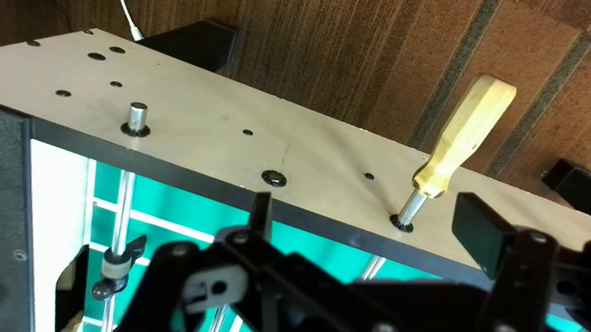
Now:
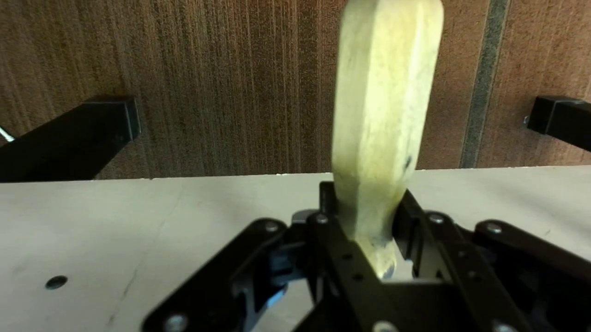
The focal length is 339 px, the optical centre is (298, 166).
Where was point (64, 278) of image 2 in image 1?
[251, 132]
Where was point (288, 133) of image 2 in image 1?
[347, 108]
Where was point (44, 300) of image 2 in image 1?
[245, 138]
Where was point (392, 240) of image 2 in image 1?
moved
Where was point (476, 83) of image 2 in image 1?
[516, 127]
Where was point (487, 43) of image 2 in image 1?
[540, 98]
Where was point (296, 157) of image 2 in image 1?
hidden
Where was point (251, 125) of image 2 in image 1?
[321, 89]
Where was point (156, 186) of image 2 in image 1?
[285, 104]
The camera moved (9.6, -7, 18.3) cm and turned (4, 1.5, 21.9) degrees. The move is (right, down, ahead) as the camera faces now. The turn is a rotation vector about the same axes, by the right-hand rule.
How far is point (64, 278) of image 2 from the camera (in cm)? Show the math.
Same point in image 1: (251, 132)
Lens distortion: small
With the camera's turn undone = (251, 132) rotated by (-4, -1.5, -21.9) degrees = (237, 177)
Shift in x = 237 − 64 = 173 px
Pixels from centre = 237 − 298 = -61 px
Depth = (focal length × move right − pixels from centre × move ahead) ÷ shift = (339 × 9.6 − (-61) × 18.3) ÷ 173 = (3254.4 − (-1116.3)) ÷ 173 = 4370.7 ÷ 173 = 25.3 cm
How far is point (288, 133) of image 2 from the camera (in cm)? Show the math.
Same point in image 1: (347, 108)
Lens distortion: small
With the camera's turn undone = (347, 108) rotated by (-4, -1.5, -21.9) degrees = (317, 119)
Shift in x = 317 − 288 = 29 px
Pixels from centre = 317 − 298 = 19 px
Depth = (focal length × move right − pixels from centre × move ahead) ÷ shift = (339 × 9.6 − 19 × 18.3) ÷ 29 = (3254.4 − 347.7) ÷ 29 = 2906.7 ÷ 29 = 100.2 cm
